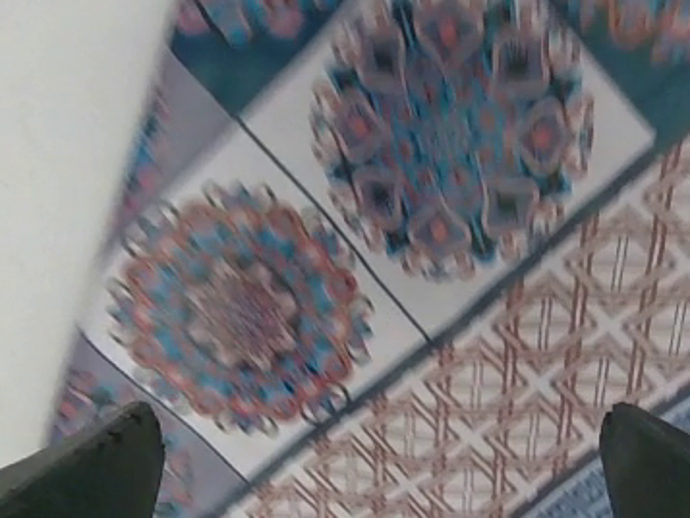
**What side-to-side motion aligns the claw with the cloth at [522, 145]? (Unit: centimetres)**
Looks like 5.1 cm right.

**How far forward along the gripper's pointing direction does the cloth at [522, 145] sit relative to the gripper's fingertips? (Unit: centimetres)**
15.3 cm from the fingertips.

